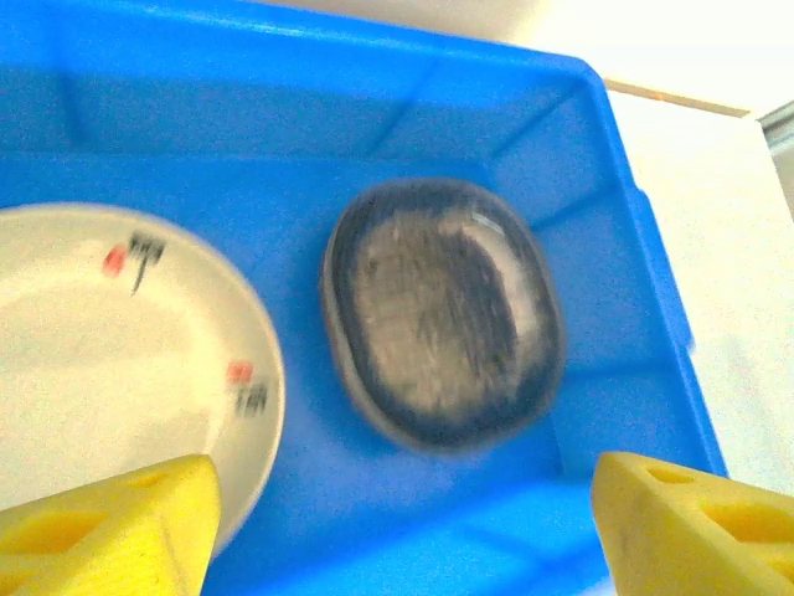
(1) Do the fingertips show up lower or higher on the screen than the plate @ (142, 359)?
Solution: Lower
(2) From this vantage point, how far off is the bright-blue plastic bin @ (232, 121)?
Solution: About 226 millimeters
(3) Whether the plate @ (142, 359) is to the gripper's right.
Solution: No
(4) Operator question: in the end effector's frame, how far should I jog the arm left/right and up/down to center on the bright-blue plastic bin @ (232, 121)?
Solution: Left by 80 millimeters; up by 48 millimeters
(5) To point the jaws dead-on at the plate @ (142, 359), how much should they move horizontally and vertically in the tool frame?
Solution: Left by 108 millimeters; down by 38 millimeters
